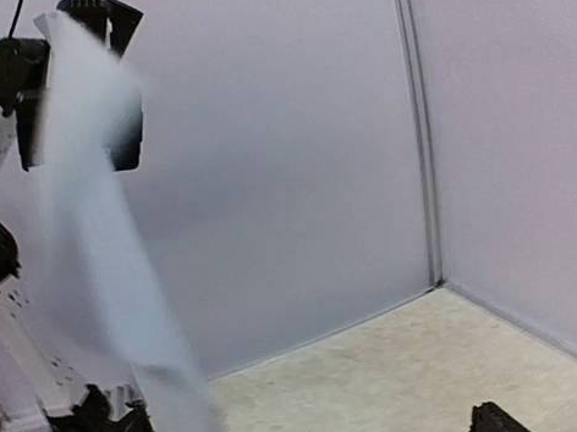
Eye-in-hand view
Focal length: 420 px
depth of the spot at pixel (201, 199) (inches) ... 28.1
viewer distance to the spot at pixel (554, 232) (inches) ... 23.4
distance between the spot at pixel (391, 149) and the spot at pixel (554, 232) (inches) ... 14.8
